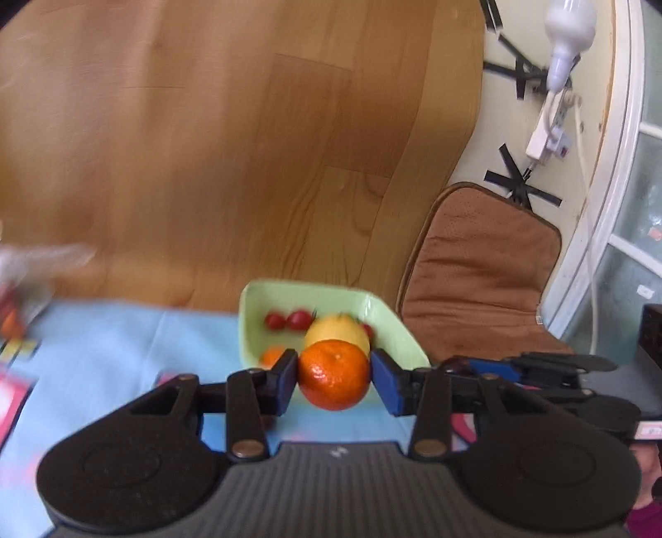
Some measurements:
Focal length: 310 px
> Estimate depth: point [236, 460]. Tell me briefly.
The estimated depth of point [236, 460] from the camera is 53 mm.
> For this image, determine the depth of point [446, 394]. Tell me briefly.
Along the camera's viewing axis, point [446, 394] is 89 mm out.
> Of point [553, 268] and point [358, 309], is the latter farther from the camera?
no
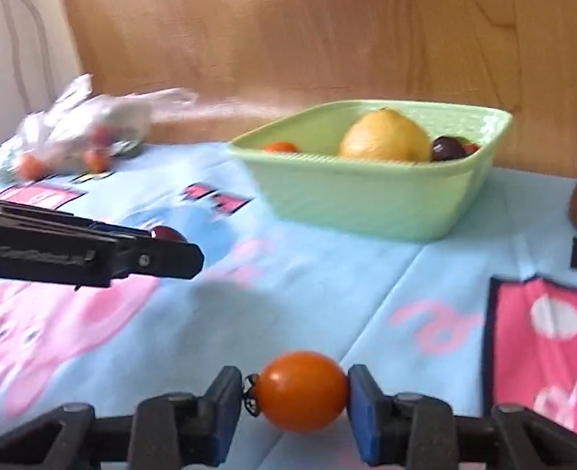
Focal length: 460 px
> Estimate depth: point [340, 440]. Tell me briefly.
The estimated depth of point [340, 440] from the camera is 153 mm.
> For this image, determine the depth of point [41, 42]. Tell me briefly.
Along the camera's viewing axis, point [41, 42] is 734 mm out.
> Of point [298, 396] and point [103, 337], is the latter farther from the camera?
yes
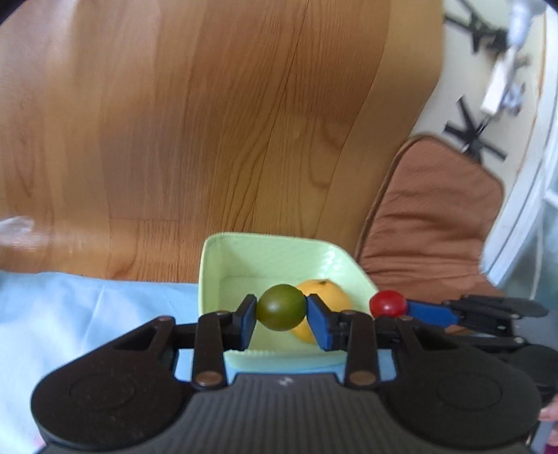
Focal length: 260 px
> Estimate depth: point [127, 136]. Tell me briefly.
The estimated depth of point [127, 136] from the camera is 208 mm.
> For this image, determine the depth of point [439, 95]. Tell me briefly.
Along the camera's viewing axis, point [439, 95] is 273 mm out.
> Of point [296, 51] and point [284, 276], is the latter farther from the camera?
yes
